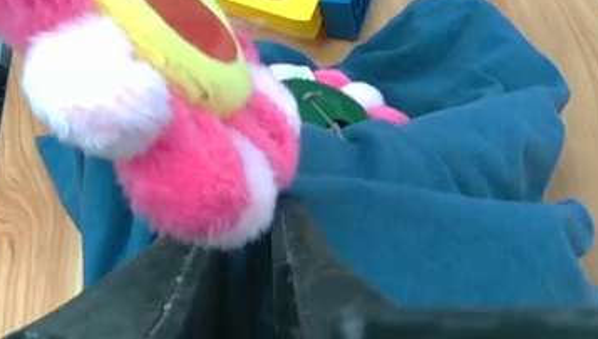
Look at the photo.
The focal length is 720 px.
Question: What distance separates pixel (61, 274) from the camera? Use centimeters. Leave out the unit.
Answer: 37.2

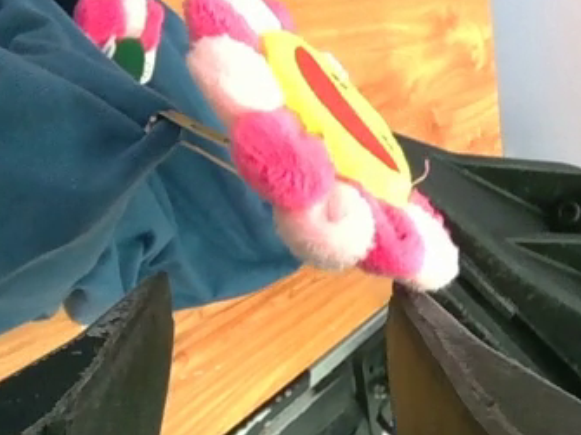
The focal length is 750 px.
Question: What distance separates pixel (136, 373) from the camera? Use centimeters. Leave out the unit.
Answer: 10.6

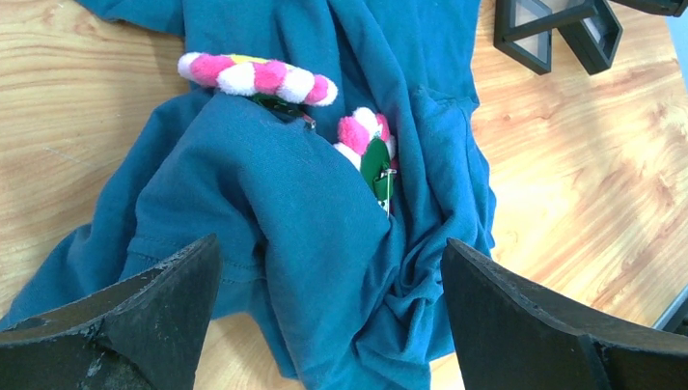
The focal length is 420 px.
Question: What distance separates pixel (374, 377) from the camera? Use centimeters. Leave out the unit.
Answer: 20.5

